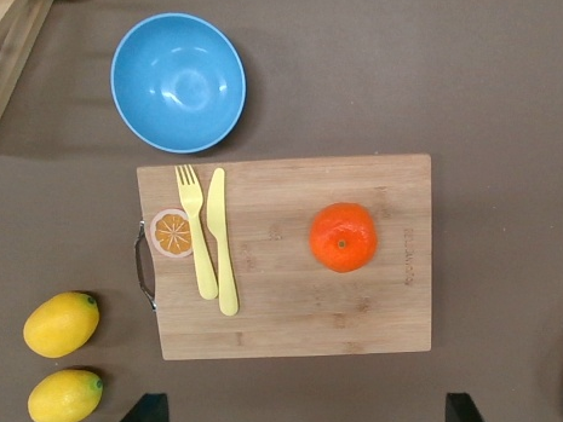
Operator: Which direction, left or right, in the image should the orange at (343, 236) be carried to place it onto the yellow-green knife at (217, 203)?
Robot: left
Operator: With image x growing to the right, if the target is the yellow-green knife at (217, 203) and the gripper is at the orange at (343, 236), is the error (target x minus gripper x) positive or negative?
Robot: negative
